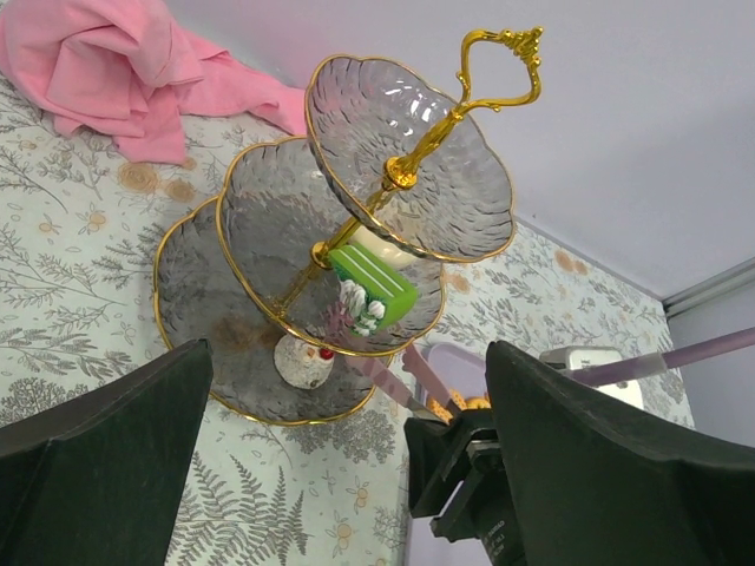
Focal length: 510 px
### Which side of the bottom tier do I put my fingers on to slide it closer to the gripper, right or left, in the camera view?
Left

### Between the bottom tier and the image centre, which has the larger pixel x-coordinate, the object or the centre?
The centre

